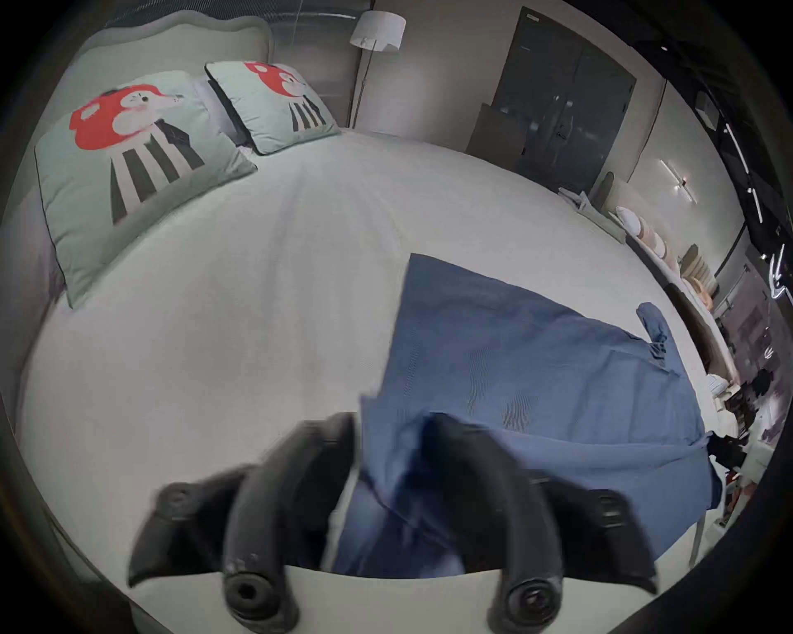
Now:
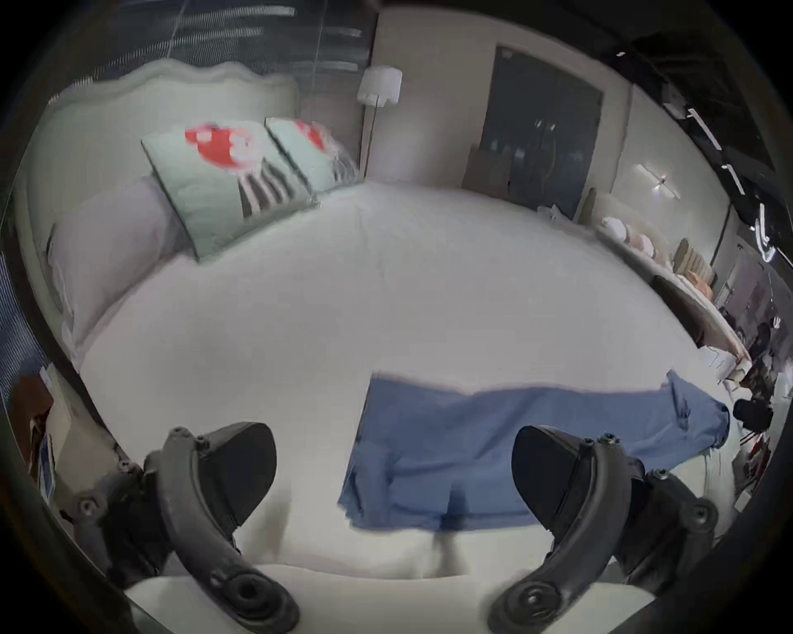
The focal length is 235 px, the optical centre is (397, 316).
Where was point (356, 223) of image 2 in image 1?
[284, 208]
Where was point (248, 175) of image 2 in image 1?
[128, 152]
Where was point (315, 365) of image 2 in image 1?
out of view
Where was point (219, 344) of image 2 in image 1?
out of view
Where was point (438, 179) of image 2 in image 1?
[439, 138]
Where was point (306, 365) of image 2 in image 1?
out of view
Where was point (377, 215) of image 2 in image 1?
[330, 187]
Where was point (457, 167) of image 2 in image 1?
[461, 127]
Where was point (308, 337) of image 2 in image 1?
out of view
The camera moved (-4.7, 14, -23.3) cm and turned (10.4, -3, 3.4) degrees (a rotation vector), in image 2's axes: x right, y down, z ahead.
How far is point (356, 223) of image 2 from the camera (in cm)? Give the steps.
Match in image 1: (284, 208)
Lens distortion: too large to triangulate
Depth by eye ≈ 53.7 cm
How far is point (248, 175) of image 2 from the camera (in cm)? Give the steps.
Match in image 1: (128, 152)
Lens distortion: too large to triangulate
Depth by eye ≈ 40.8 cm
